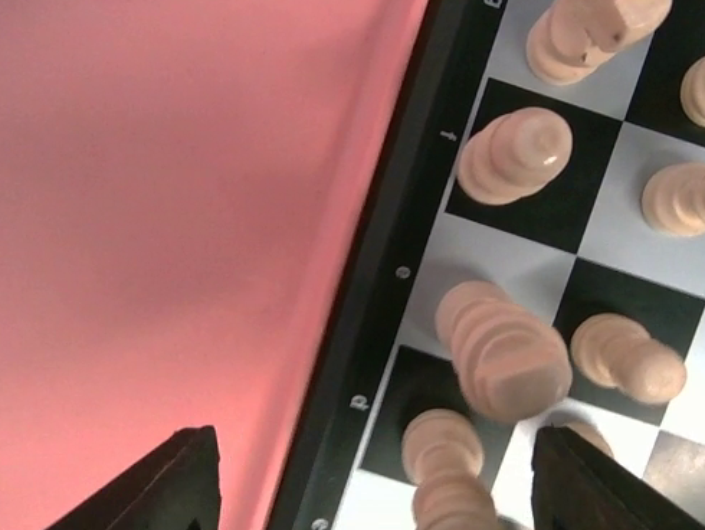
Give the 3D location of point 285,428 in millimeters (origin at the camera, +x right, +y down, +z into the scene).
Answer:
(-16, 38, 133)

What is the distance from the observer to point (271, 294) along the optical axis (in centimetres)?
14.3

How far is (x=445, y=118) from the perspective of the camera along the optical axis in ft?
0.41

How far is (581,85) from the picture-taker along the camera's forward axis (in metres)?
0.12

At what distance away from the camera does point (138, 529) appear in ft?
0.22

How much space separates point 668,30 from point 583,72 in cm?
2.5

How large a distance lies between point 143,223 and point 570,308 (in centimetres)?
10.6

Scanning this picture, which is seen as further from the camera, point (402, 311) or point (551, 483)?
point (402, 311)

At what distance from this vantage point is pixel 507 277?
12.6 centimetres

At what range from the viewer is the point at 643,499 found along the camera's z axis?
0.214 ft

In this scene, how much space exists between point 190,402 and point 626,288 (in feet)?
0.36

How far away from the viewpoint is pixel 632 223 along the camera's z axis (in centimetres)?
12.3

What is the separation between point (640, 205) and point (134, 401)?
0.13 metres

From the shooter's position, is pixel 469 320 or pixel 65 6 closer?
pixel 469 320

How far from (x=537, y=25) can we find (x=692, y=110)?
1.52 inches

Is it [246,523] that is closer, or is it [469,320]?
[469,320]

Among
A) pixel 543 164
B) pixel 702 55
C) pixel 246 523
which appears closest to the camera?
pixel 543 164

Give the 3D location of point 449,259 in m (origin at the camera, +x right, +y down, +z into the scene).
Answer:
(0.022, -0.001, 0.127)

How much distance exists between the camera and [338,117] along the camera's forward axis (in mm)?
139

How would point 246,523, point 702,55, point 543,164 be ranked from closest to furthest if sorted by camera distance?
point 543,164
point 702,55
point 246,523

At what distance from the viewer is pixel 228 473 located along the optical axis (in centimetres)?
14.7

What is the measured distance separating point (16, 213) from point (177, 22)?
0.211 feet

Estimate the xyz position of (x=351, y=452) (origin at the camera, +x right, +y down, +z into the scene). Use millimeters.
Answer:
(0, 44, 132)
